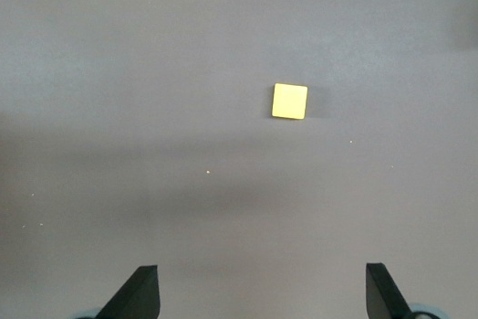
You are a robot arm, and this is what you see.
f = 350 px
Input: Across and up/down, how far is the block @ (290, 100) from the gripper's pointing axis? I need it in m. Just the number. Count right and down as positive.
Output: (0.021, -0.080)
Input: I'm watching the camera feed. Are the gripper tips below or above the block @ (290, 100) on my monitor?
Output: below
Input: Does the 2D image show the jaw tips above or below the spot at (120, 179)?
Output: below
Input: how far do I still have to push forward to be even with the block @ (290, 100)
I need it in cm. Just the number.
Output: 39.0
